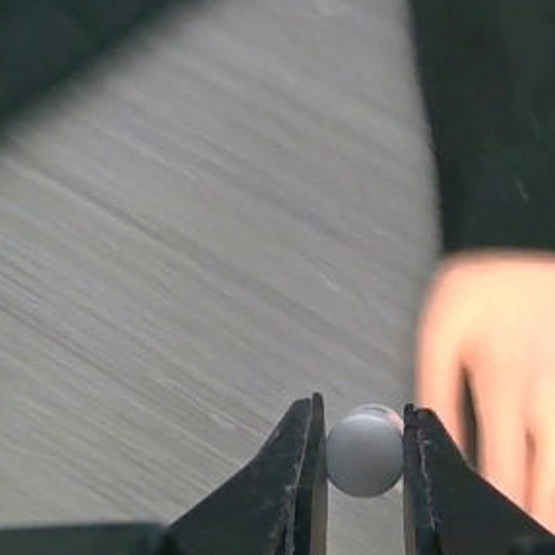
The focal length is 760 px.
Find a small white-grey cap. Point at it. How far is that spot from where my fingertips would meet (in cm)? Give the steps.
Where the fingertips would meet: at (370, 424), depth ≈ 14.9 cm
Small white-grey cap: at (365, 447), depth ≈ 13.9 cm
Forward = object depth − fingertip depth = 13.9 − 14.9 = -1.0 cm
Right of the fingertips ≈ -0.1 cm
Down from the fingertips ≈ 0.3 cm
Distance = √(forward² + right² + down²) = √((-1.0)² + (-0.1)² + 0.3²) = 1.0 cm
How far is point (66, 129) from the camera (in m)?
0.365
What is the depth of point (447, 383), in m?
0.306
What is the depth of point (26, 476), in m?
0.327
